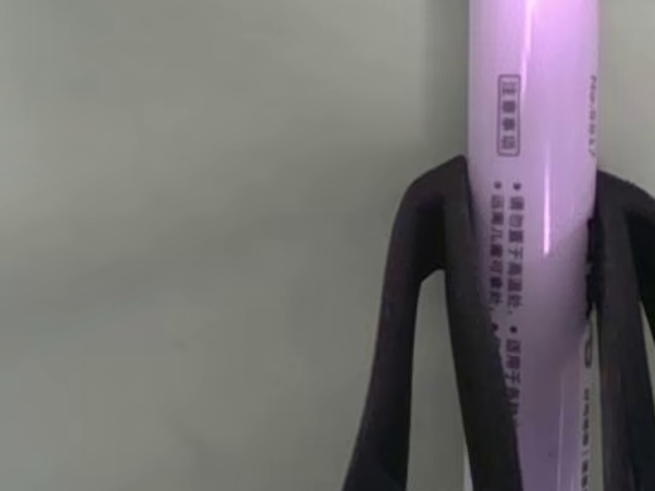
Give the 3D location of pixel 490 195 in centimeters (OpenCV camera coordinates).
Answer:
(2.4, -0.7, 13.8)

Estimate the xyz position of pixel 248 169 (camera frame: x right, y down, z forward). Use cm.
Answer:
(-1.0, -1.0, 12.7)

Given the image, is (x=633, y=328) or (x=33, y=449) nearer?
(x=633, y=328)

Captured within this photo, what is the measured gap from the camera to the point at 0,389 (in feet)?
0.455

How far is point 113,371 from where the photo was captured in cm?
13.5

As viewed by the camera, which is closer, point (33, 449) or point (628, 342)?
point (628, 342)

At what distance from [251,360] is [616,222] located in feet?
0.177

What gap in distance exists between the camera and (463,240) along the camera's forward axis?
13.3cm

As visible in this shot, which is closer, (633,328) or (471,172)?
(633,328)

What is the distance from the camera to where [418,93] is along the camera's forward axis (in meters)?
0.121

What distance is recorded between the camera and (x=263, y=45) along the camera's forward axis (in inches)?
4.87

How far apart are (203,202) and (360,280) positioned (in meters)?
0.023

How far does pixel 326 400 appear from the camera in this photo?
13.0 centimetres

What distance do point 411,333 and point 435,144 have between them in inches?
0.95

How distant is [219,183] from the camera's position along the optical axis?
5.03 inches

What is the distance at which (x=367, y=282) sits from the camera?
126mm

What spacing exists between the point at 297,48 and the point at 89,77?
0.027 meters

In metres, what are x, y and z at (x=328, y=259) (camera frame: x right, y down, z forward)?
(0.001, 0.002, 0.127)

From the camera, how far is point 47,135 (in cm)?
13.1

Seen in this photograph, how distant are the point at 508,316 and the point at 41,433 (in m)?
0.067
